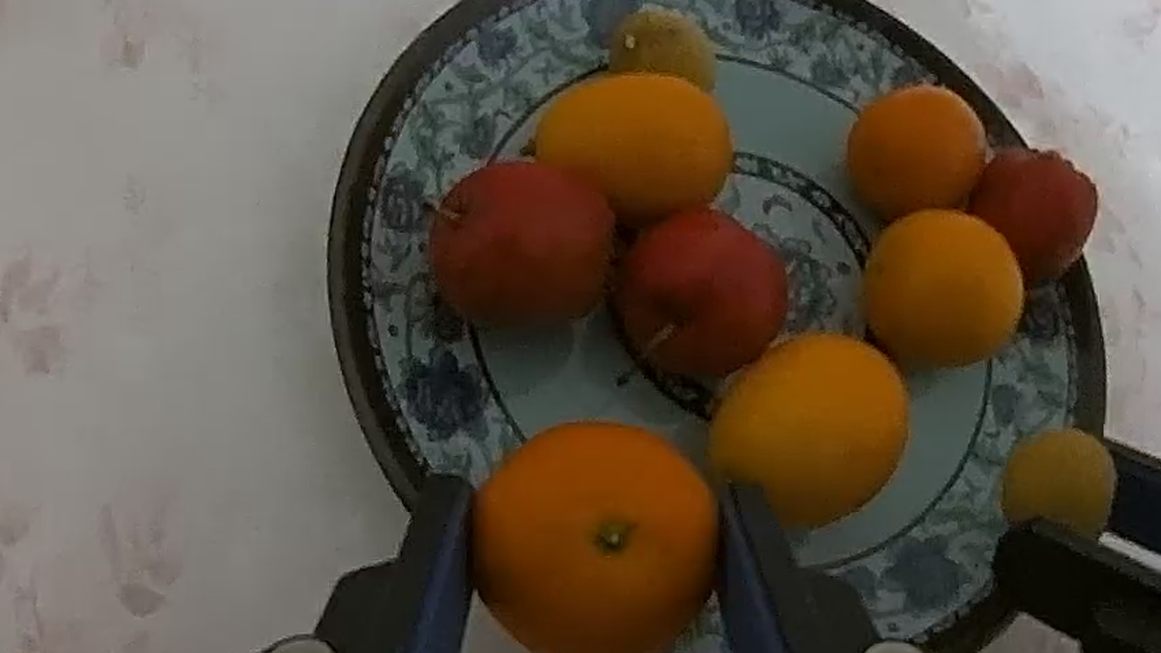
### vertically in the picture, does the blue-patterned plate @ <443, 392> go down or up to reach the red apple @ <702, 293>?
Up.

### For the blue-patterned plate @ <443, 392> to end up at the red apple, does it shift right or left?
Right.

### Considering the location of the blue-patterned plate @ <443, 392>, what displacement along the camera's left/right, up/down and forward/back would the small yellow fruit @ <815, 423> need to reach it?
Left: 6.5 centimeters, up: 0.4 centimeters and forward: 1.2 centimeters.

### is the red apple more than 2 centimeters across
Yes.

